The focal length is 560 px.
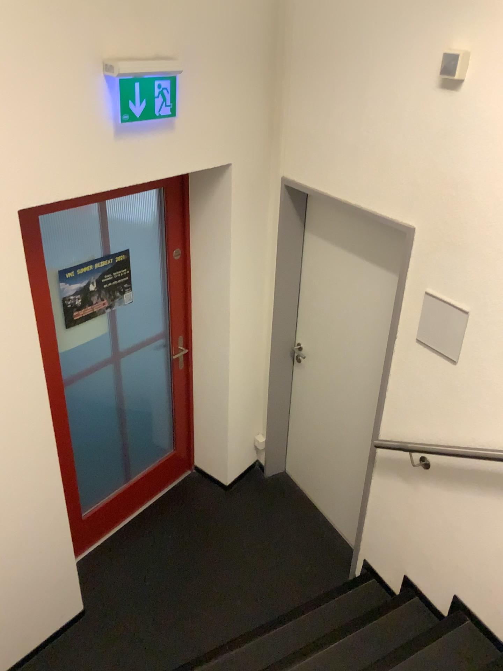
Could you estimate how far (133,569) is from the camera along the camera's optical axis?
3123 millimetres

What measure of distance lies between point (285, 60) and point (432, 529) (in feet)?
7.39

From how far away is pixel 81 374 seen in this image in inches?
112

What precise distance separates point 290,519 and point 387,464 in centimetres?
108

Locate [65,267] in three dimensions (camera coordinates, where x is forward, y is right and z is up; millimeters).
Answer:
(2568, -851, 280)

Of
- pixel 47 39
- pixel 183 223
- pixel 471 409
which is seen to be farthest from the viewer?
pixel 183 223

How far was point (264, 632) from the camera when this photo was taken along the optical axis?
2.68 metres

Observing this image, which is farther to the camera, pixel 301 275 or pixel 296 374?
pixel 296 374

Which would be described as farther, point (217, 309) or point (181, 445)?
point (181, 445)

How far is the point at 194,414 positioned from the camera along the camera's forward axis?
3605mm

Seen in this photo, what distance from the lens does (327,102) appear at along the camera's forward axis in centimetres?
247

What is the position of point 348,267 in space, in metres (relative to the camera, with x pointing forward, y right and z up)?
(2.82, 0.50, 0.31)

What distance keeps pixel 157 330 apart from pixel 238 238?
4.69 ft

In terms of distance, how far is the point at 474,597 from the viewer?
2299 mm

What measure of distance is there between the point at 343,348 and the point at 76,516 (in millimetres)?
1723

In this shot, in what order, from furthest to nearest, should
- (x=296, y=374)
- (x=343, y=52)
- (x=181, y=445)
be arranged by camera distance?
(x=181, y=445)
(x=296, y=374)
(x=343, y=52)

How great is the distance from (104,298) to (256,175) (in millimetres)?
1009

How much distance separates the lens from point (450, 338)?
2121 mm

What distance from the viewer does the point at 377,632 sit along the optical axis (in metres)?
2.46

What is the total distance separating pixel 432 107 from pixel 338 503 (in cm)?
228

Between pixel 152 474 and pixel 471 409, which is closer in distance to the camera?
pixel 471 409

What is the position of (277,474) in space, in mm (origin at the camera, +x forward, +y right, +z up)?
(3824, 187, -1001)

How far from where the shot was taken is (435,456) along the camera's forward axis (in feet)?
7.71
